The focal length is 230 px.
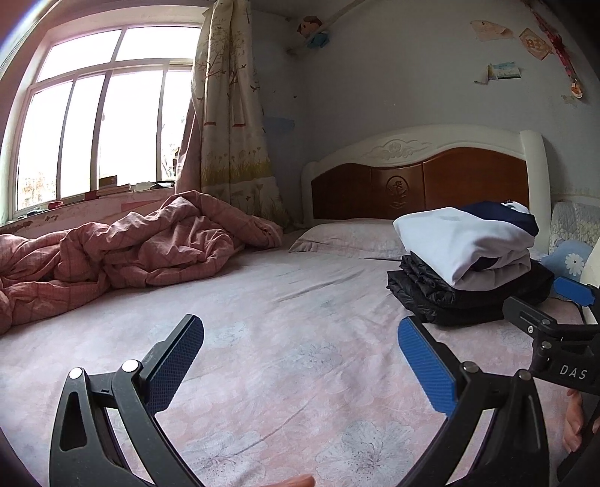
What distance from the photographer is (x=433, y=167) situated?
2.789 feet

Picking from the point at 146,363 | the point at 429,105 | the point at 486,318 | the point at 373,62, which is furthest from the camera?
the point at 373,62

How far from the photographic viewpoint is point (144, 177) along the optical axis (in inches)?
44.42

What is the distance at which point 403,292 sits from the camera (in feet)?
1.146

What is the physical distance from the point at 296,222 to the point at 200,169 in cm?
75.6

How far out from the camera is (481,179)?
2.225 ft

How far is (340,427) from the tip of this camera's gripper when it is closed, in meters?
0.126

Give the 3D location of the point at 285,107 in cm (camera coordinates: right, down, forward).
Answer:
(-9.5, -104.4, 145.0)

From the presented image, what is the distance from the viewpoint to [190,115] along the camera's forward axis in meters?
1.000

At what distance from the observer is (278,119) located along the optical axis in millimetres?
1439

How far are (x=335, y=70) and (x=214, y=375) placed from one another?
1.731 metres

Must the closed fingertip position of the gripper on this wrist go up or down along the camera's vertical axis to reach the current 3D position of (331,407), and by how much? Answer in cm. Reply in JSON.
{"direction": "down", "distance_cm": 11.5}

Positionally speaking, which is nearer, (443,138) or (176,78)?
(443,138)

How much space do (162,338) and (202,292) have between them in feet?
0.688

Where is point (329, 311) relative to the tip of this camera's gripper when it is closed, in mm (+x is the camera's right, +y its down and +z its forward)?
(55, 75, 265)

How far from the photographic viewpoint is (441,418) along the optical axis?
0.128m

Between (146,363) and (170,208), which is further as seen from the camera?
(170,208)

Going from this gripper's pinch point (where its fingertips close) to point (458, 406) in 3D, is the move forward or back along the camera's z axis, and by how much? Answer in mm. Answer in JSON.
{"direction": "back", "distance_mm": 86}

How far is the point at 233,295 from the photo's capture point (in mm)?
502

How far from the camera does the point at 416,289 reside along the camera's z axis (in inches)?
12.56

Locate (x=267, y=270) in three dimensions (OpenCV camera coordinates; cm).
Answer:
(-8.9, 6.1, 67.0)

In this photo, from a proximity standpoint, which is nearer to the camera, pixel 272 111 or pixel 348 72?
pixel 348 72

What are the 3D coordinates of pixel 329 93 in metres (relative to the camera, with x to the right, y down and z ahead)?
(0.212, -1.072, 1.305)

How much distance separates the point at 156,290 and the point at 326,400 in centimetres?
53.4

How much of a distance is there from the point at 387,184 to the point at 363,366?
3.360 ft

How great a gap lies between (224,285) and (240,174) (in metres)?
0.847

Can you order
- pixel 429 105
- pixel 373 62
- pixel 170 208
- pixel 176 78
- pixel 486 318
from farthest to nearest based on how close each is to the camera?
pixel 176 78 > pixel 373 62 > pixel 429 105 > pixel 170 208 > pixel 486 318
